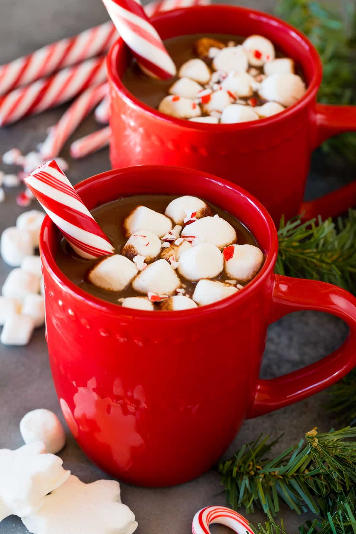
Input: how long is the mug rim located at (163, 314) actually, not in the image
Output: 3.3 in
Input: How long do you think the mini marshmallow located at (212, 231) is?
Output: 0.8 in
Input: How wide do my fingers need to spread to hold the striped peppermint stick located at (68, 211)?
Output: 0.5 in
